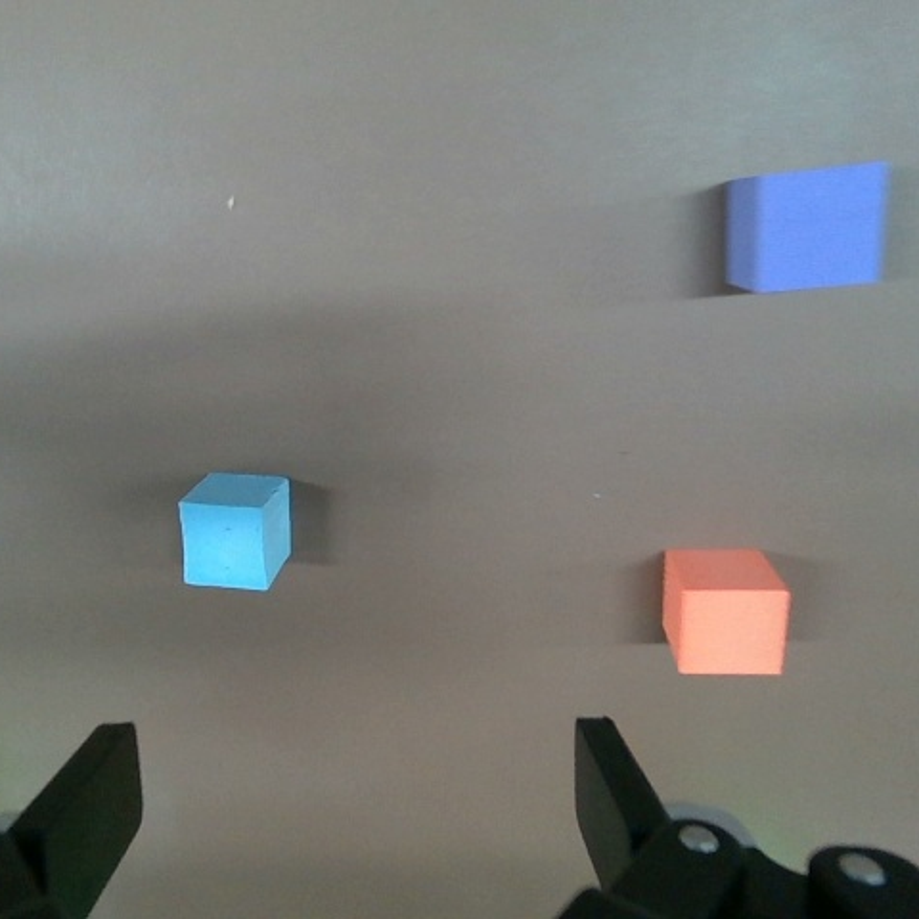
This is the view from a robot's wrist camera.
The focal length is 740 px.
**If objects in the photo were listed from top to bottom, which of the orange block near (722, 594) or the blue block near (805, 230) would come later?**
the orange block

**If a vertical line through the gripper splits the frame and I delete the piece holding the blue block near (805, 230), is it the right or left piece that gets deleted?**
right

